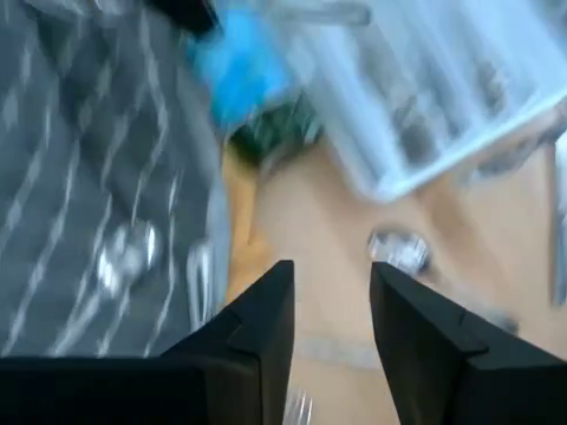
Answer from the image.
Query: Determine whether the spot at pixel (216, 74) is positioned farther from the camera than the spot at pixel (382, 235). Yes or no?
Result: no
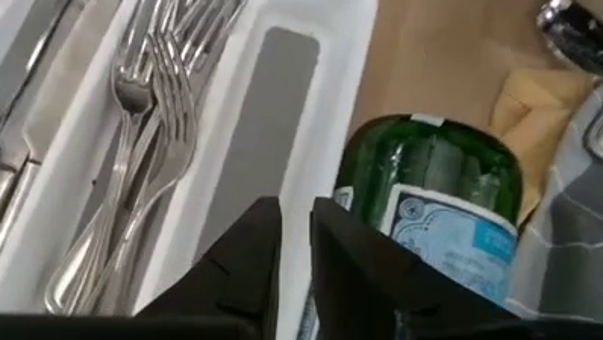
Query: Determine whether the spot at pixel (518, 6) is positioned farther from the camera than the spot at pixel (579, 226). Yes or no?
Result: yes
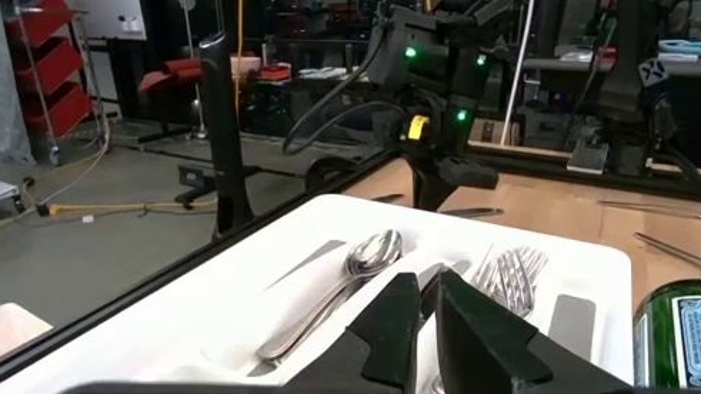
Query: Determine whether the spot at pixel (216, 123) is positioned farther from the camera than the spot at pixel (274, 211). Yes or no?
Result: yes
